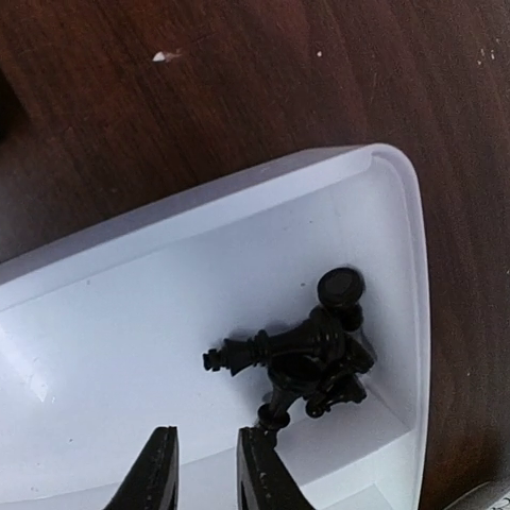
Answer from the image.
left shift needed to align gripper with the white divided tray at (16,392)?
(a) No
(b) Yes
b
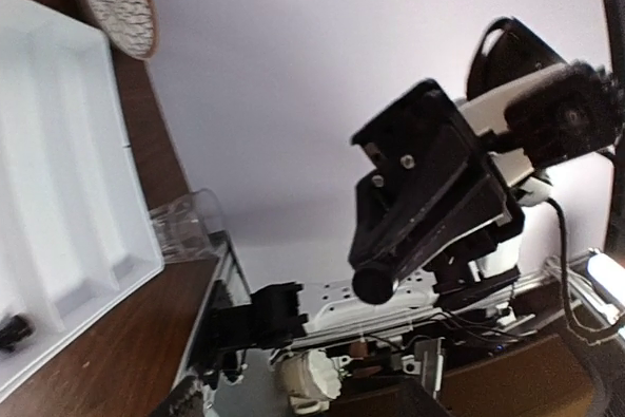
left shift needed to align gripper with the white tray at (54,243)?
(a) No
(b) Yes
b
